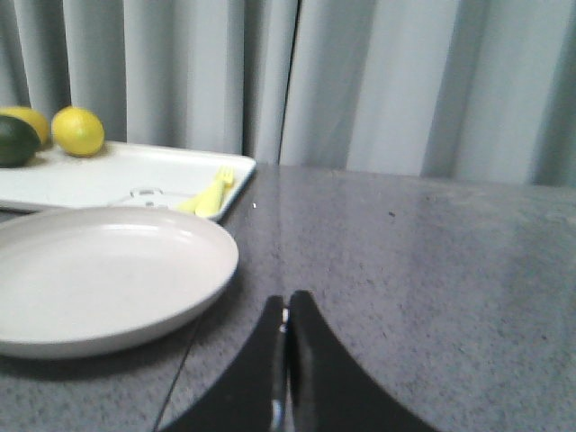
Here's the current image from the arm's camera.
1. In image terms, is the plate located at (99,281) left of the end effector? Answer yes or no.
Yes.
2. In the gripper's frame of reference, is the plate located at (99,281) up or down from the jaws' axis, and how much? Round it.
It's 0.10 meters down.
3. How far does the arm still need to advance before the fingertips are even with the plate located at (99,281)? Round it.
0.19 meters from the fingertips.
